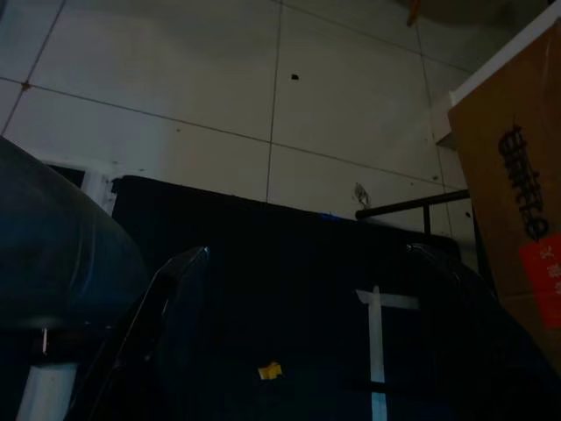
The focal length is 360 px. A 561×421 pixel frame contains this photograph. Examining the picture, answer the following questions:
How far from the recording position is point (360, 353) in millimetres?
803

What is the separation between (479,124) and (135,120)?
0.736 metres

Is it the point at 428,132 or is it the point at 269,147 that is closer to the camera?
the point at 269,147

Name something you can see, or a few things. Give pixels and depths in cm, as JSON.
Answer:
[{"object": "yellow scrap", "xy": [270, 371], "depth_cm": 72.8}]

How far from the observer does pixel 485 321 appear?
0.072 meters

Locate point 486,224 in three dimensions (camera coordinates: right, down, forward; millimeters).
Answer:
(299, 21, 504)

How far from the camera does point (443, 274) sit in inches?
3.43

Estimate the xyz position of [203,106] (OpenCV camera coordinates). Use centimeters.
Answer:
(-20.0, -27.1, 92.6)

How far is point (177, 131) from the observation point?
881 mm

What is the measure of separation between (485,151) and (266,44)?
0.773m

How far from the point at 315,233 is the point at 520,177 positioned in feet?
1.637

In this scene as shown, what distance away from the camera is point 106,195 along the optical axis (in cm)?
77.1

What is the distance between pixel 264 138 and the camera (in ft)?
3.118

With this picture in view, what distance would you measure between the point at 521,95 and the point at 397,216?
1.843 feet

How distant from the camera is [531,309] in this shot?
1.437ft

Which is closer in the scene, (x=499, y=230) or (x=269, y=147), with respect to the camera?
(x=499, y=230)

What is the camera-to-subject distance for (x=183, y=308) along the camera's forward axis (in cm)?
8.2

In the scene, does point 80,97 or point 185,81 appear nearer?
point 80,97
